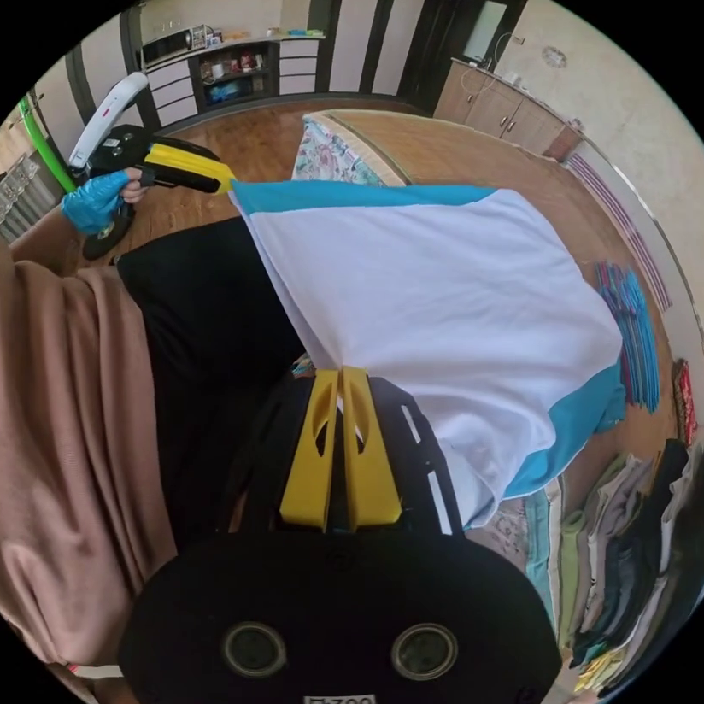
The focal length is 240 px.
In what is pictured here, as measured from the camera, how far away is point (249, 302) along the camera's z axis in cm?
22.1

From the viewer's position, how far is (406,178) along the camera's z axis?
43.7cm

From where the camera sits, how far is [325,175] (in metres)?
0.607

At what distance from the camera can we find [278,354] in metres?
0.243

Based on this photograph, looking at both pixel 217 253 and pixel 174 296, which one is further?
pixel 217 253

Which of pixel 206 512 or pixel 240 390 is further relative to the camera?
pixel 240 390

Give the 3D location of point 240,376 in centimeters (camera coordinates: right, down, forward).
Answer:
(-10.4, 2.1, 20.6)

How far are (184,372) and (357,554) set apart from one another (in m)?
0.195

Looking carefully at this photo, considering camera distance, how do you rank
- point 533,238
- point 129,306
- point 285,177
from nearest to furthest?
1. point 129,306
2. point 533,238
3. point 285,177

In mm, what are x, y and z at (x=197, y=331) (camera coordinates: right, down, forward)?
(-137, -21, 187)

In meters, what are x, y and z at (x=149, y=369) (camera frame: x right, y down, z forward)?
(-0.158, 0.010, 0.146)

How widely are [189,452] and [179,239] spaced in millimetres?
217

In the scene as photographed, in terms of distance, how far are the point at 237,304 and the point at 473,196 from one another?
1.505 feet

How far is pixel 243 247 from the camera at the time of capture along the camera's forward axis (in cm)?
22.6

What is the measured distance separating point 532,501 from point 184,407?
0.553 meters

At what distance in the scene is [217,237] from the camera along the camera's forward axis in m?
0.219

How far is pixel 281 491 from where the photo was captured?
0.060m

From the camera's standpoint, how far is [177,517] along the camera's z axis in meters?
0.113

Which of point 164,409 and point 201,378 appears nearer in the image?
point 164,409

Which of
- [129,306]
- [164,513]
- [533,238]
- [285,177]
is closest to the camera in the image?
[164,513]

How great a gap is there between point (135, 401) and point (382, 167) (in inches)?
23.35

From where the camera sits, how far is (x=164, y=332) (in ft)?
0.544

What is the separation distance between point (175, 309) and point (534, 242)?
0.563 meters
